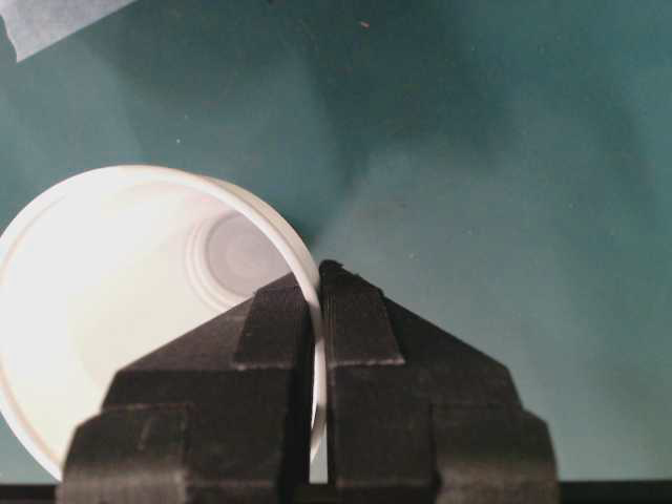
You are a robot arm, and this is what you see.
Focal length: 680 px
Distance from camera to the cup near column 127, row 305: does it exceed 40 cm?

nope

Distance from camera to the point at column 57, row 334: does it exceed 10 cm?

yep

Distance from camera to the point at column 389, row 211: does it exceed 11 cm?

yep

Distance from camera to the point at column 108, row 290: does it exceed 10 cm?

yep

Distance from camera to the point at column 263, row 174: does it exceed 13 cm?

yep

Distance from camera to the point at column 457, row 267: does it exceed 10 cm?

yep

